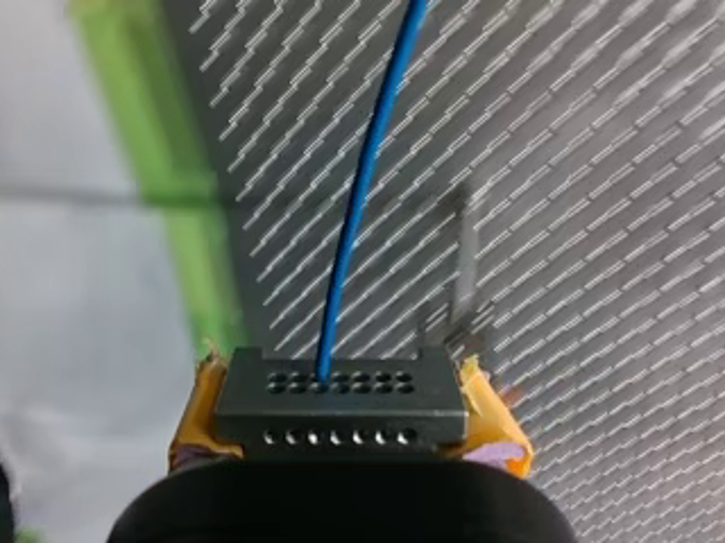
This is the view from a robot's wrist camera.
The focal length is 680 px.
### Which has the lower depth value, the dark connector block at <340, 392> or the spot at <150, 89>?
the dark connector block at <340, 392>

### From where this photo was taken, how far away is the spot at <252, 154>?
392 mm

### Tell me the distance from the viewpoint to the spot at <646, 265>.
386 mm

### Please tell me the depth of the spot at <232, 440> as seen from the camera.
116 mm

